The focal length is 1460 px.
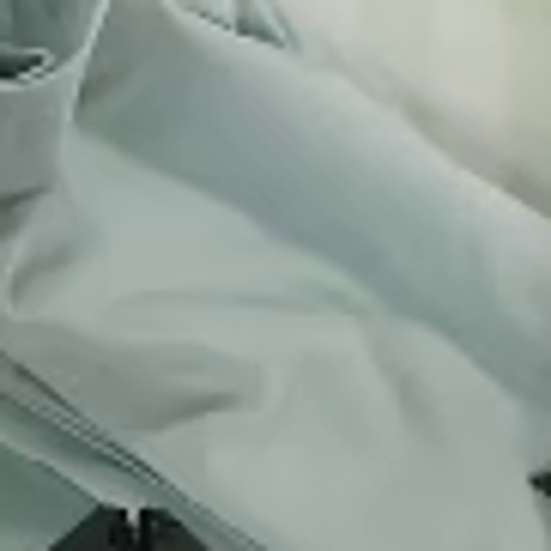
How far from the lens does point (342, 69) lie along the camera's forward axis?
1.586ft

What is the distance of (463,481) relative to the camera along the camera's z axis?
47.6 cm

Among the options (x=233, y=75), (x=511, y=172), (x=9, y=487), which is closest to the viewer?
(x=9, y=487)

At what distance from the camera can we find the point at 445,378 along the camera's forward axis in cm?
47.8

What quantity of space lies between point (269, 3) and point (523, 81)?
13.0 cm

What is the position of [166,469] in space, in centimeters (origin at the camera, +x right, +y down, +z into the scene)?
(-3.1, 5.5, 40.8)

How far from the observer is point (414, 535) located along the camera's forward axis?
460 millimetres

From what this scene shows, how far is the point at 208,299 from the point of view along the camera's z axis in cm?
42.0

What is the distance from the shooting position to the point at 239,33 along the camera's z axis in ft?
1.489

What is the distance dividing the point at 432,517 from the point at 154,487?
0.102 m

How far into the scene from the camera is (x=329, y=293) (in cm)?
45.7

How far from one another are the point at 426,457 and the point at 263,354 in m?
0.073

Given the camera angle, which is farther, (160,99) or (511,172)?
(511,172)

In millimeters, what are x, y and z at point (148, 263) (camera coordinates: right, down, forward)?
(-36, -3, 408)

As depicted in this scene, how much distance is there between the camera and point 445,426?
47.4cm

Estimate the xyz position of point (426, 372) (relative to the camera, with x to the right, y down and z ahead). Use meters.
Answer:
(0.049, 0.031, 0.473)

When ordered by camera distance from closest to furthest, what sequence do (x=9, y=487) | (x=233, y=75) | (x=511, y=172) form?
(x=9, y=487) < (x=233, y=75) < (x=511, y=172)

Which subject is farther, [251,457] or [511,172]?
[511,172]

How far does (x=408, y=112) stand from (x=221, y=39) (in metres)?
0.087

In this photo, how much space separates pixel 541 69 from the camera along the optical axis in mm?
560

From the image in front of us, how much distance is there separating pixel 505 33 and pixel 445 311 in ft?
0.411

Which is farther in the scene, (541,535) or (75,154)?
(541,535)

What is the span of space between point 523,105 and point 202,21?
15.8 cm
